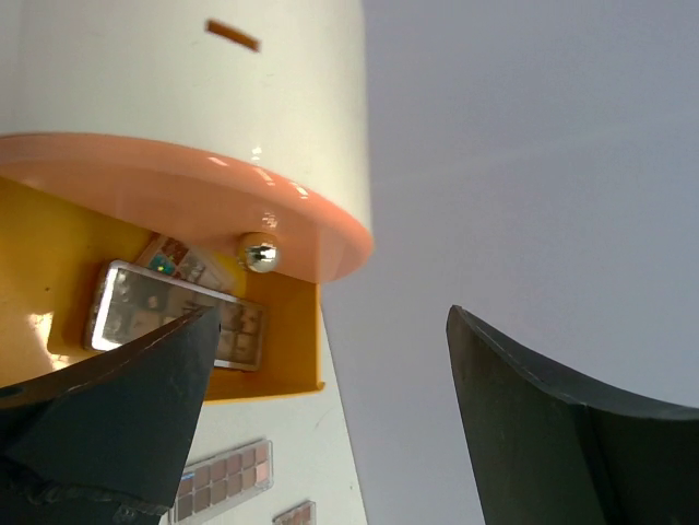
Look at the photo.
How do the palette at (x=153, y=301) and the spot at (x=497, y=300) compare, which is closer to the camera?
The palette at (x=153, y=301)
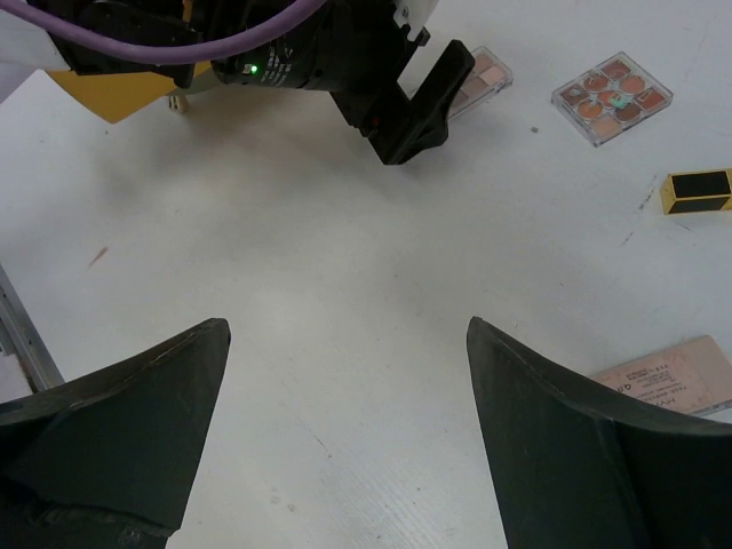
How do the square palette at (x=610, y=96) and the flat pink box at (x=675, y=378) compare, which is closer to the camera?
The flat pink box
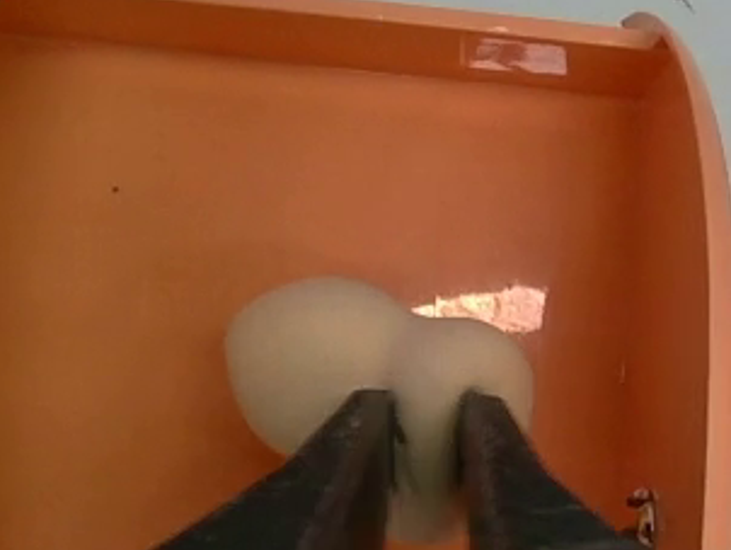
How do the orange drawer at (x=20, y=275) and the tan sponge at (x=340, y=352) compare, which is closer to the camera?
The tan sponge
